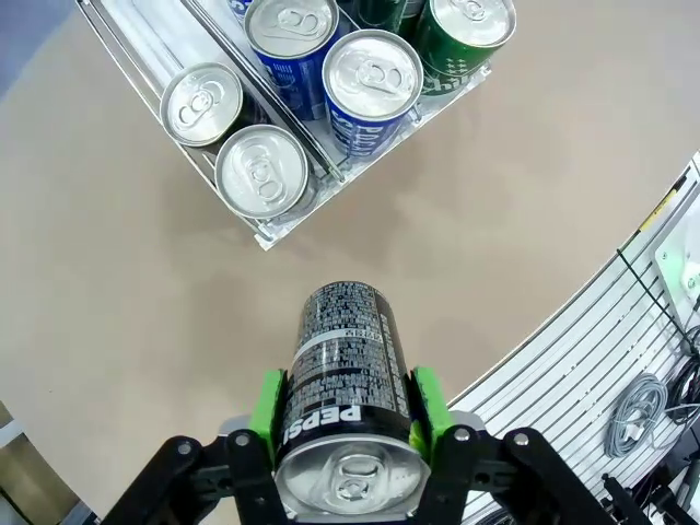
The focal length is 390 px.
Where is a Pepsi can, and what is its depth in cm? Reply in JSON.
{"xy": [348, 377], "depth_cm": 12.2}
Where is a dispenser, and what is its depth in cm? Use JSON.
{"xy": [265, 234], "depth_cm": 32.6}
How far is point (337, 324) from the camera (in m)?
0.154
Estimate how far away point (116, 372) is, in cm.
34.9
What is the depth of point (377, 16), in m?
0.224
